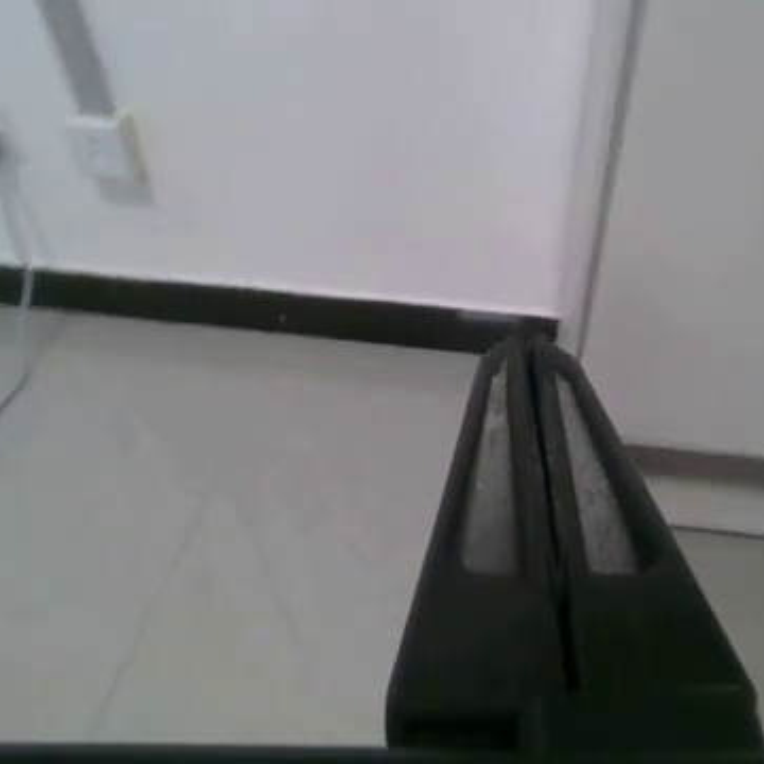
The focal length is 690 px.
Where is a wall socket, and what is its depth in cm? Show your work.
Position in the image: (102, 139)
Edge pixels: (73, 150), (139, 146)
Size in the image = √((139 − 73)² + (150 − 146)²) = 66 px
True size ≈ 6.9 cm
Distance from the camera = focal length × true size / size in the image = 690 × 6.9 / 66 = 72.1 cm
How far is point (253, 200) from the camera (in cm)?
76.4
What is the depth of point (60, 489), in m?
0.718
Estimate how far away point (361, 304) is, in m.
0.829
